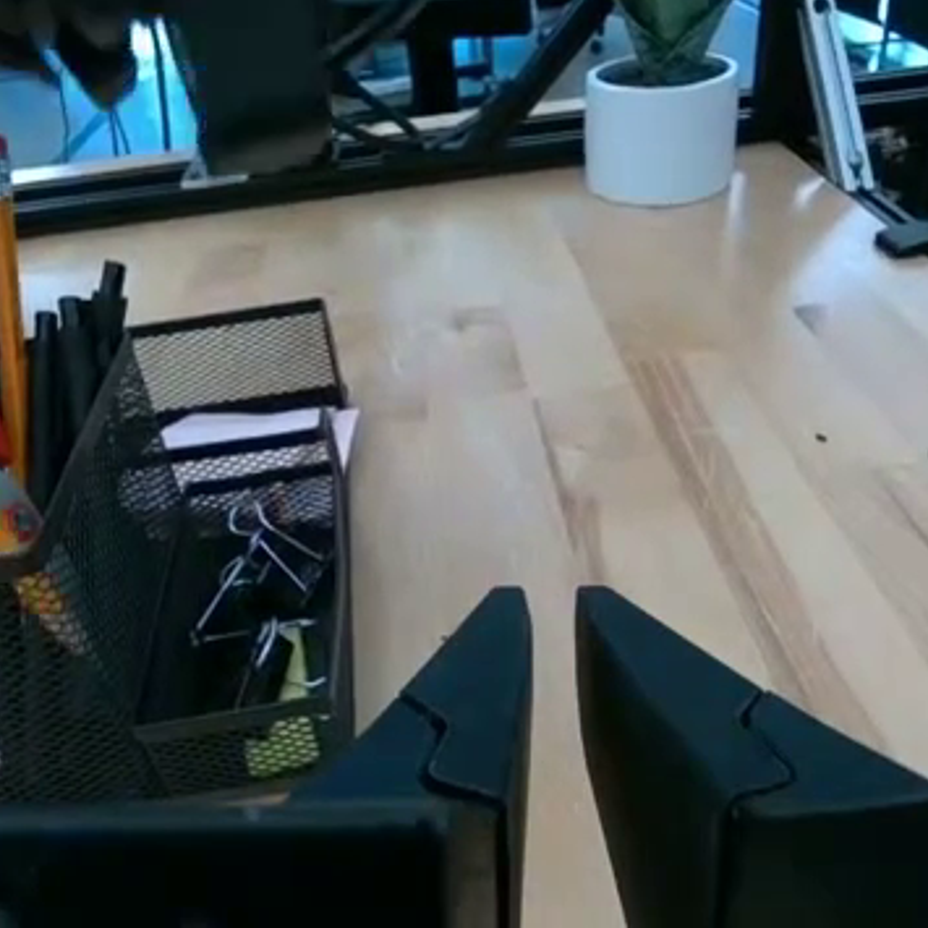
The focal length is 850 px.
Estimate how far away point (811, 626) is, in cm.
26.8
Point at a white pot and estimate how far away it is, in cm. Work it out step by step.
Position in the image: (657, 129)
Edge pixels: (586, 130), (735, 130)
Size in pixels = 735 - 586 = 149 px
True size ≈ 9.5 cm
Distance from the camera = focal length * true size / size in pixels = 850 * 9.5 / 149 = 54.2 cm
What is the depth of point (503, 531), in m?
0.316
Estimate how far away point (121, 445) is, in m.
0.244
